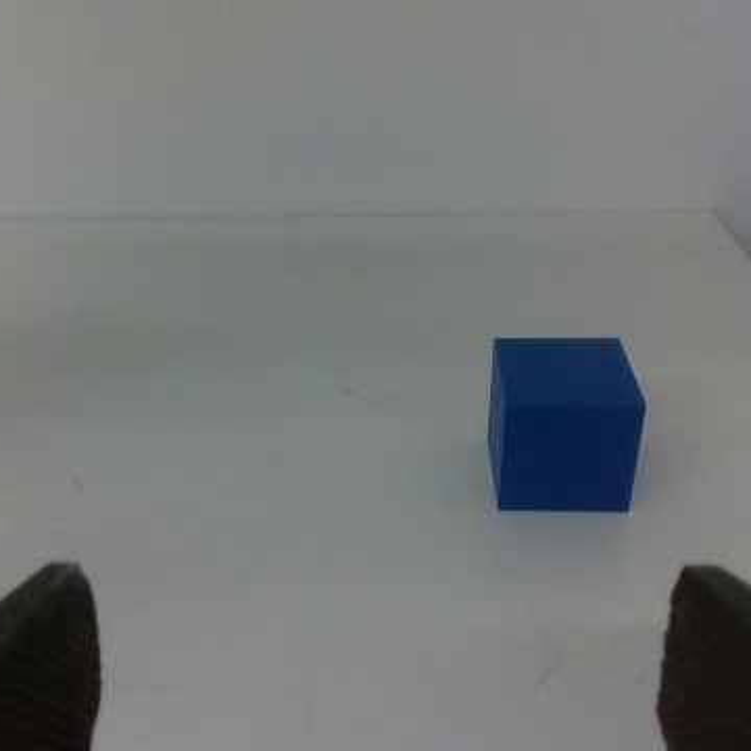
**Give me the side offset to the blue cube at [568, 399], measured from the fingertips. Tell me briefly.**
Best guess: 8.0 centimetres to the right.

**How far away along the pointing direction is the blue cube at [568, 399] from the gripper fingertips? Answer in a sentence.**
That'd be 22.7 centimetres.

